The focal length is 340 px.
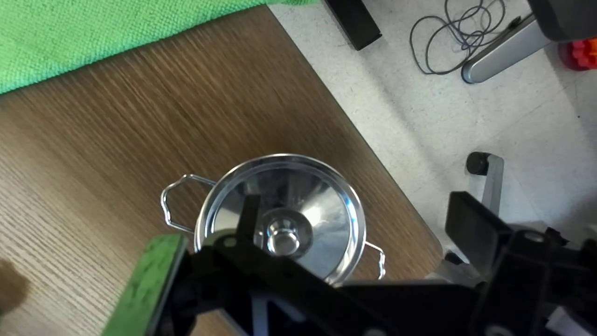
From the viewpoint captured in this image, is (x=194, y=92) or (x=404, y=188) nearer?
(x=194, y=92)

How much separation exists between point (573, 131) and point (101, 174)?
1.332 meters

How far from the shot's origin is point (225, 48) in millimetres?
210

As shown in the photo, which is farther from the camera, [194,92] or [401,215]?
[401,215]

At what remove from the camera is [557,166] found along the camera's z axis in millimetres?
1110

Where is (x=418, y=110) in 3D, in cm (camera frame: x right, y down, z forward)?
(35.8, -17.4, 102.7)

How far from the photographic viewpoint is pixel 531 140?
3.540 feet

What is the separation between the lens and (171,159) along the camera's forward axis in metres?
0.221

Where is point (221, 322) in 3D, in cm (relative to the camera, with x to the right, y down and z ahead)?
(-5.7, 11.3, 25.3)

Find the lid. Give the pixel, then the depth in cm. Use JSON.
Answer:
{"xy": [322, 223], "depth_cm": 21.4}

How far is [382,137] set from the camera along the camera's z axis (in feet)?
3.433

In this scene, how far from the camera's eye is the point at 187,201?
0.228m

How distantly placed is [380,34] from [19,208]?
0.909 meters

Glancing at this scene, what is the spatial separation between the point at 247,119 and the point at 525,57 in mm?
1019

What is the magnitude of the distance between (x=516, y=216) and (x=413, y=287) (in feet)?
4.135

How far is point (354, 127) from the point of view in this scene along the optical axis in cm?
22.9

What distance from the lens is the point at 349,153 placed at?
231 millimetres

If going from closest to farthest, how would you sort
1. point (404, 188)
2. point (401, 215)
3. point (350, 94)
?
point (401, 215) → point (350, 94) → point (404, 188)
